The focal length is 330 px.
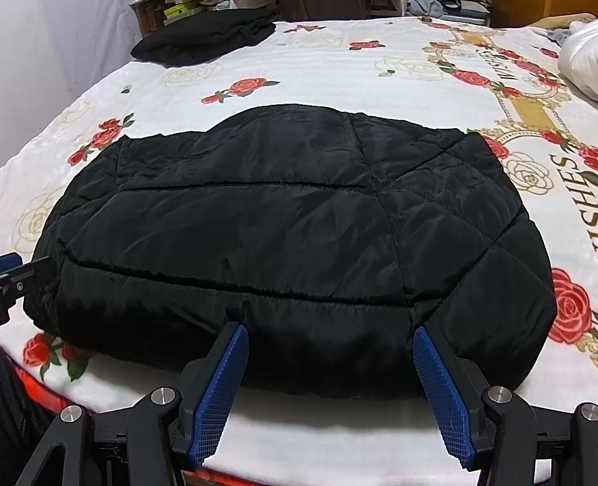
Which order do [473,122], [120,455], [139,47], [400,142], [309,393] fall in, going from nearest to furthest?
1. [120,455]
2. [309,393]
3. [400,142]
4. [473,122]
5. [139,47]

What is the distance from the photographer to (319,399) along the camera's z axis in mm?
248

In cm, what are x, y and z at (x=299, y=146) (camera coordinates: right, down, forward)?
(0.0, -7.3, 24.7)

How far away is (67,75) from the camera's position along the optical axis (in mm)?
1208

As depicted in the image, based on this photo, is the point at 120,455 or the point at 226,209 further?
the point at 226,209

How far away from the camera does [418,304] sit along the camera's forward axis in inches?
7.37

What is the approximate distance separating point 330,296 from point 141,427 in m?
0.138

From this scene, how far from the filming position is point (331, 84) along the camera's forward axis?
25.38 inches

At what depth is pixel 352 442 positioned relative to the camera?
219 mm

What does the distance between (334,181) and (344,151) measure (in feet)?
0.111

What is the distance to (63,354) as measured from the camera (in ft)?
0.989

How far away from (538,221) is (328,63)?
62.6 centimetres

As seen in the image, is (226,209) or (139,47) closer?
(226,209)

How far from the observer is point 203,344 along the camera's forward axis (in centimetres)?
20.4

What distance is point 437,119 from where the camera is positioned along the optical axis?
0.513 meters

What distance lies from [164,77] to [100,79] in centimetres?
102.1

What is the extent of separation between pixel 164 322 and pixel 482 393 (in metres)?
0.196

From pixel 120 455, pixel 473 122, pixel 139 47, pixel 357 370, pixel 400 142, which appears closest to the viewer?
pixel 120 455

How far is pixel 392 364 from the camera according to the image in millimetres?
182

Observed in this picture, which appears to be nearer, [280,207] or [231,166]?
[280,207]

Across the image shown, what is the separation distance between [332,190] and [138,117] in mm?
637

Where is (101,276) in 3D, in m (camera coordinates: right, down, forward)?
(-0.159, 0.026, 0.234)

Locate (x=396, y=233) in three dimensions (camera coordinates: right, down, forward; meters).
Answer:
(0.059, -0.006, 0.198)
